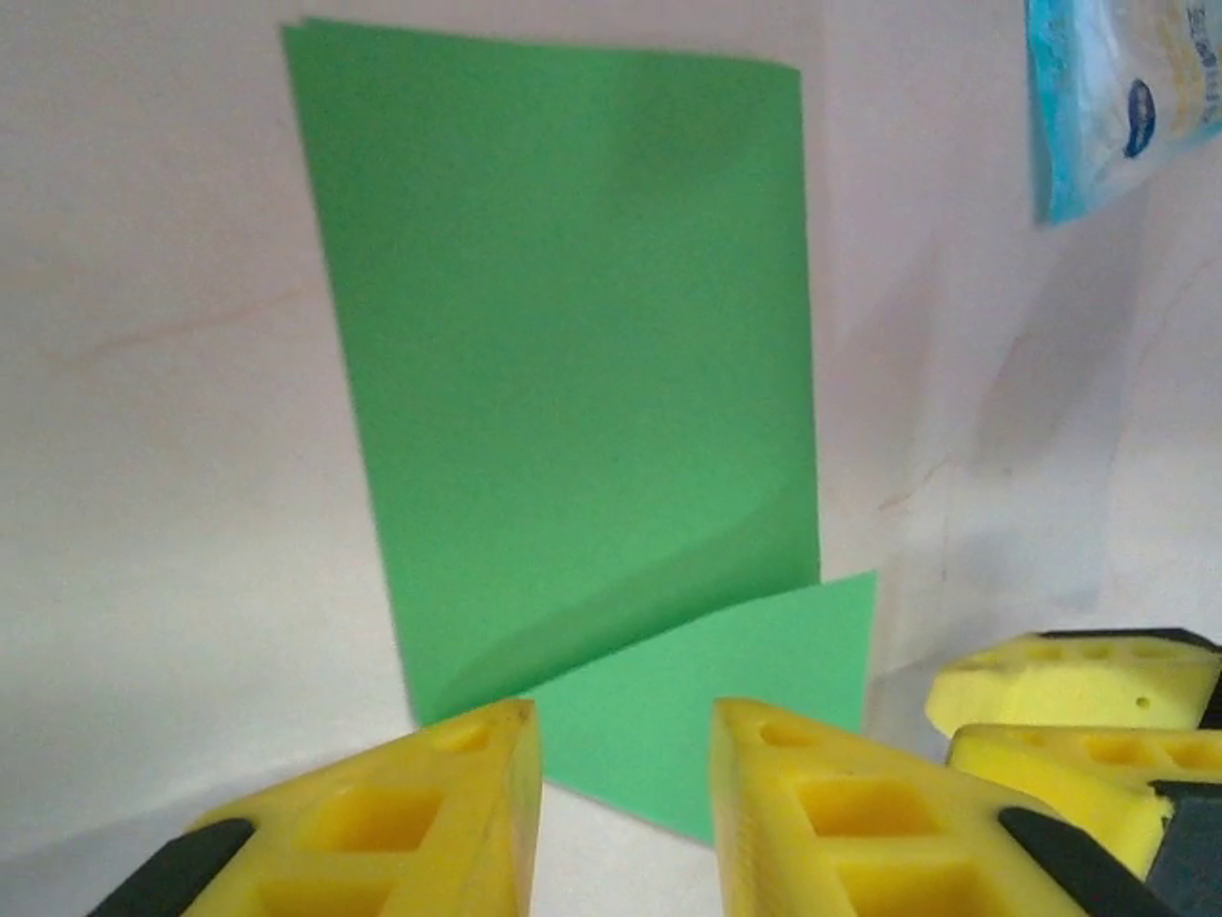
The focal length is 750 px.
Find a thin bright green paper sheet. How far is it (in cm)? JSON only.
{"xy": [573, 344], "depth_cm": 12.8}
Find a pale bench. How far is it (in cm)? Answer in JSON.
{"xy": [153, 478], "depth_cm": 9.2}
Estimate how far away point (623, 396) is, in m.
0.136
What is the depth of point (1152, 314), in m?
0.305
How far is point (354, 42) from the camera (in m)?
0.100
